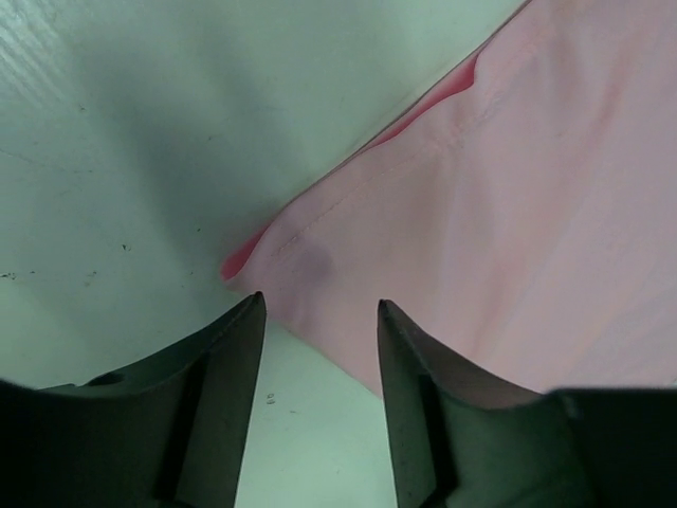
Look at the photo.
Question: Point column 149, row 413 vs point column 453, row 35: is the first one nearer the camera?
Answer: Yes

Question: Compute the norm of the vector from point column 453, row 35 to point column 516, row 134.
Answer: 61 millimetres

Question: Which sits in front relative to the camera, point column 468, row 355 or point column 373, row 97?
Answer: Point column 373, row 97

